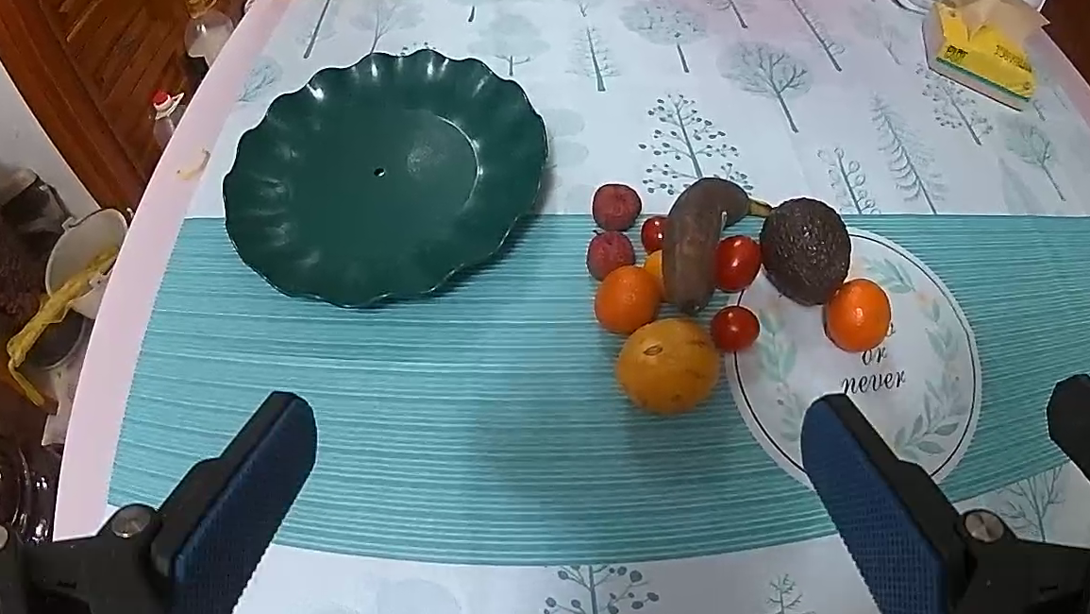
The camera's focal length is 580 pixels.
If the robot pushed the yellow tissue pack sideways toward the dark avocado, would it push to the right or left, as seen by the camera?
left
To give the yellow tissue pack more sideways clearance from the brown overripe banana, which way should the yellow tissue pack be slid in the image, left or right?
right
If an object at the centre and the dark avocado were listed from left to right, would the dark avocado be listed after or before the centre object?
after
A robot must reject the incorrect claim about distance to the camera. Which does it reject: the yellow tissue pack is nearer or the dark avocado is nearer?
the yellow tissue pack is nearer
